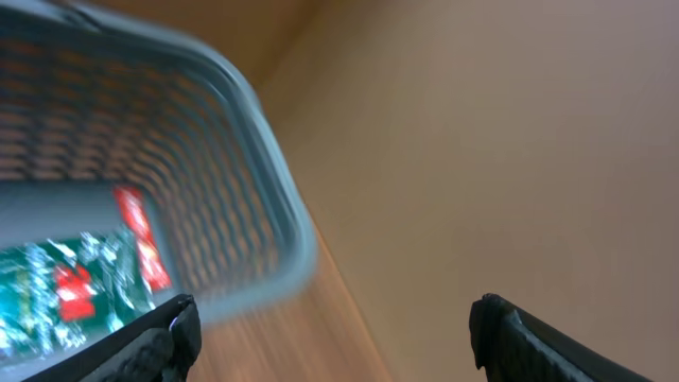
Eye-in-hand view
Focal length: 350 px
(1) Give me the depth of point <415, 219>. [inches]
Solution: 25.1 in.
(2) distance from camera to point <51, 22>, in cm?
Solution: 28.1 cm.
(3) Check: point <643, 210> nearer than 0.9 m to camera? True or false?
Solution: True.
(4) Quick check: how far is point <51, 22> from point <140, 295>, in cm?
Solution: 31.3 cm.
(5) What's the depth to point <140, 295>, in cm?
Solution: 43.6 cm.
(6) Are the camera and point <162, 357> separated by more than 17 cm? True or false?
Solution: False.
